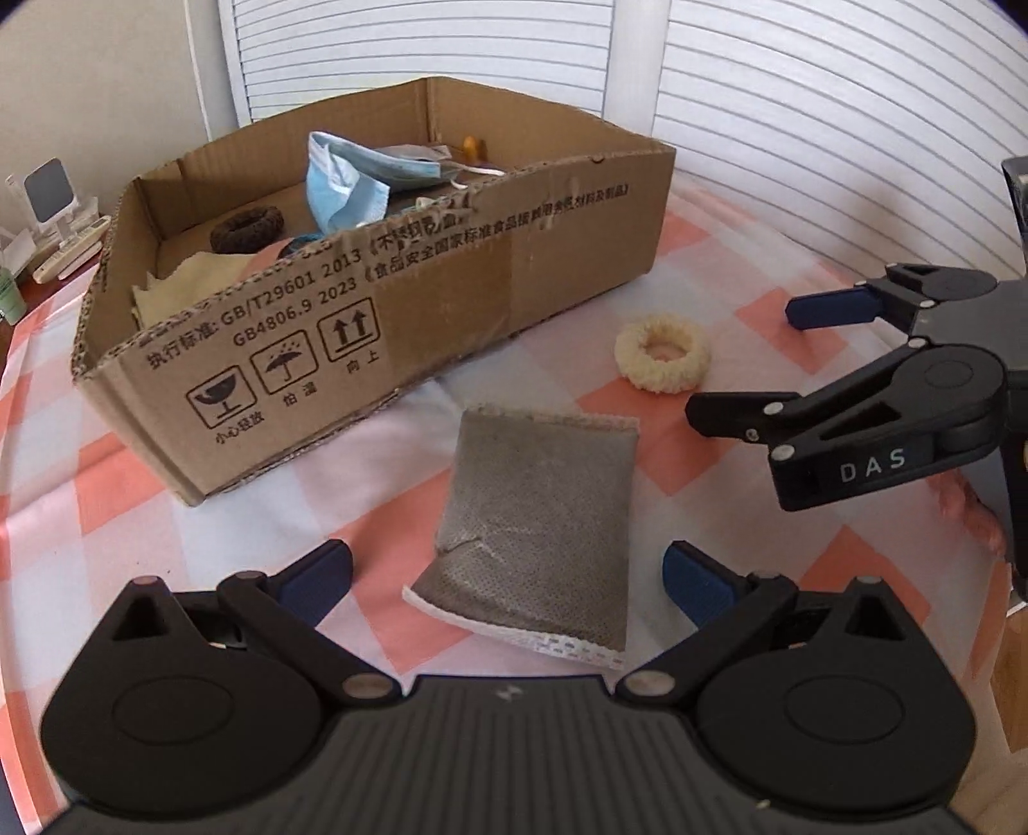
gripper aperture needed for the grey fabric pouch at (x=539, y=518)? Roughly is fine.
2 in
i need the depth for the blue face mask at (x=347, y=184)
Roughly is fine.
8 in
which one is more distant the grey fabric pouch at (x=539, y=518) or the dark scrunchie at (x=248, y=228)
the dark scrunchie
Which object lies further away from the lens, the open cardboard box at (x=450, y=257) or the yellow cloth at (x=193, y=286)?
the yellow cloth
